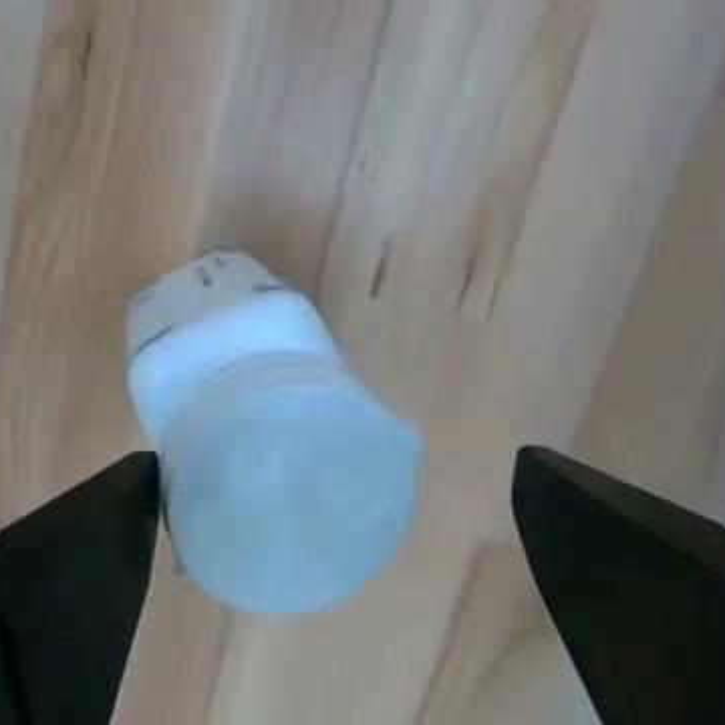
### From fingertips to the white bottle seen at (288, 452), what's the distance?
approx 0.8 inches

